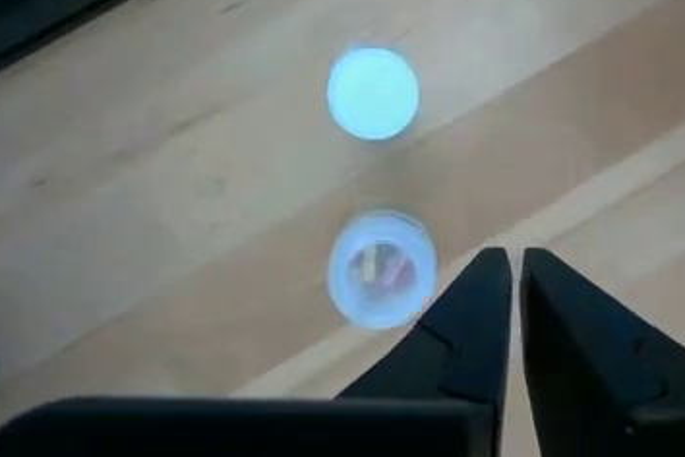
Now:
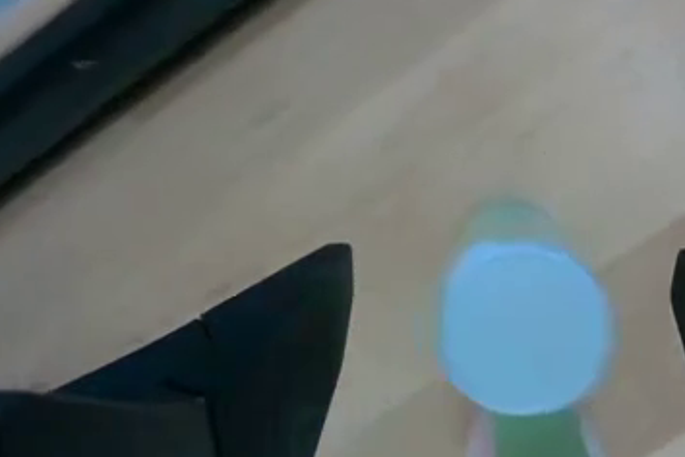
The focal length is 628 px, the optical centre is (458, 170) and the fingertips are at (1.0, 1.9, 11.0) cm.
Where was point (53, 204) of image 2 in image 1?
[69, 55]
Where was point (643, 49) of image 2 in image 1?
out of view
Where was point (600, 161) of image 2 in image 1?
[446, 56]
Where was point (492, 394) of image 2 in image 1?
[357, 126]
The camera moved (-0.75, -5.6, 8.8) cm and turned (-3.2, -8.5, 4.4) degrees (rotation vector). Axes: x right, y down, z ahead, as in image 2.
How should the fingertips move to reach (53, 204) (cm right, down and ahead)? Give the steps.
Match in image 1: (69, 55)
Lens distortion: small
With the camera's turn undone = (69, 55) rotated by (3.2, 8.5, -4.4) degrees = (177, 53)
Shift in y = 53 - 204 = -151 px
Pixels from centre = 53 - 170 = -117 px
Depth = (focal length * move down - pixels from centre * move ahead) / shift = (628 * (-5.6) - (-117) * 8.8) / (-151) = (-3516.8 - (-1029.6)) / (-151) = -2487.2 / (-151) = 16.5 cm
Right of the camera: about -10.8 cm
Down from the camera: about 0.9 cm
Offset = (right, down, depth) - fingertips = (-10.8, 0.9, 16.5) - (1.0, 1.9, 11.0) = (-11.8, -1.0, 5.5) cm
Between the fingers? no
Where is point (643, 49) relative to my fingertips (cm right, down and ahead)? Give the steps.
Match in image 1: out of view, so can't triangulate
Depth by eye: about 14.9 cm
Right of the camera = (x - centre x) * depth / focal length = (643 - 458) * 14.9 / 628 = 4.4 cm
Down from the camera = (y - centre y) * depth / focal length = (49 - 170) * 14.9 / 628 = -2.9 cm
Offset = (right, down, depth) - fingertips = (4.4, -2.9, 14.9) - (1.0, 1.9, 11.0) = (3.4, -4.8, 3.9) cm
Between the fingers? no
